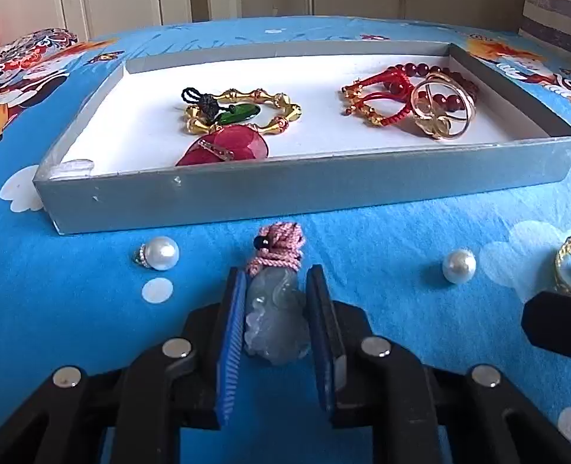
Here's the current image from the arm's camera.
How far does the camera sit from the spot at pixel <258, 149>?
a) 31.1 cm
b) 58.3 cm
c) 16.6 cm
c
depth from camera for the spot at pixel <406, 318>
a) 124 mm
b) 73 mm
a
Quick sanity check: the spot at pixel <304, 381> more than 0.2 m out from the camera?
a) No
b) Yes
a
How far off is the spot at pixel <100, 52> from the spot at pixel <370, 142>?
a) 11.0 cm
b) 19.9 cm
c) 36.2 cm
c
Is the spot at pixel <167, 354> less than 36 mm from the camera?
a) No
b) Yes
a
